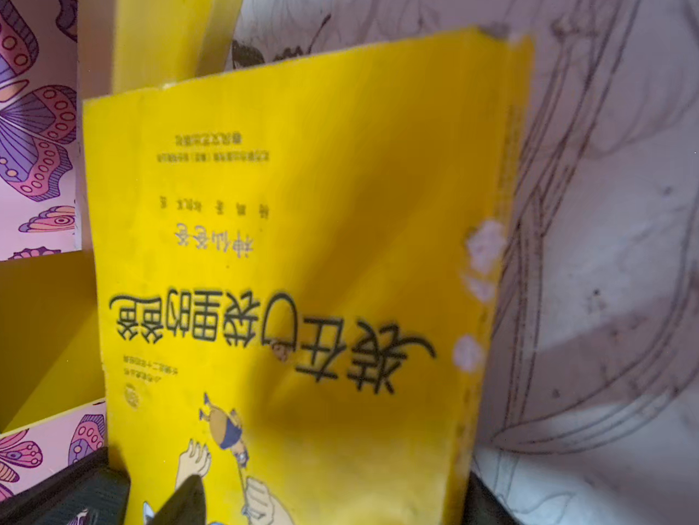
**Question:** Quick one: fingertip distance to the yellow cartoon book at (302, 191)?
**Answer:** 7.1 cm

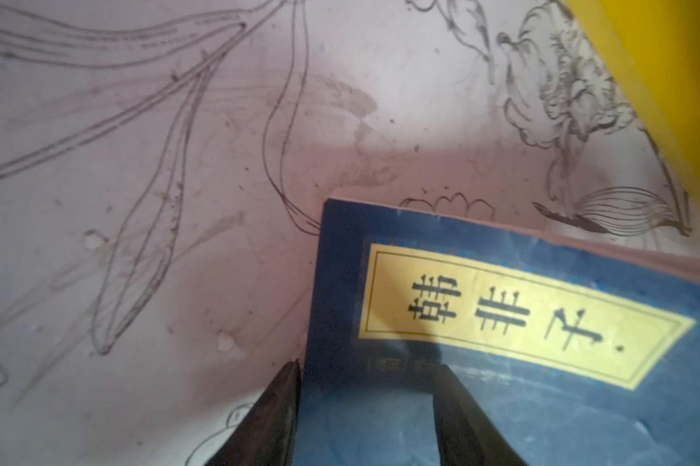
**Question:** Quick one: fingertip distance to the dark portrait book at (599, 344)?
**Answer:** 8.3 cm

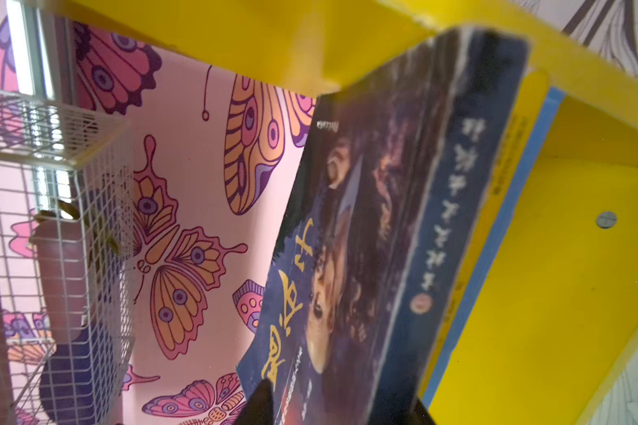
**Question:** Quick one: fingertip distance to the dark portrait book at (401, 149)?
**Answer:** 7.8 cm

